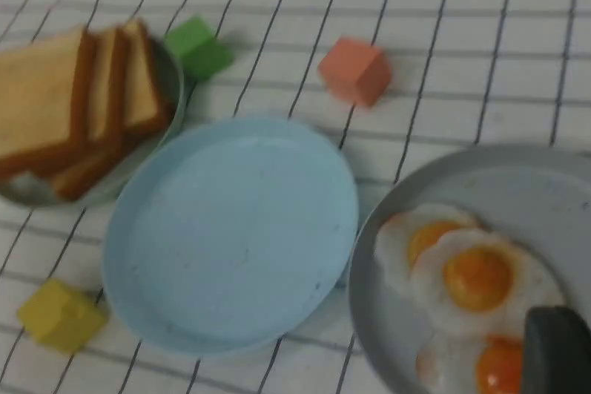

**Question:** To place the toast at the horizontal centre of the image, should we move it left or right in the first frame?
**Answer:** right

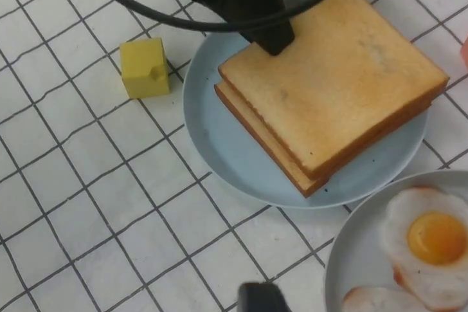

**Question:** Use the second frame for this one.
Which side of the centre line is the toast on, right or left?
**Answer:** right

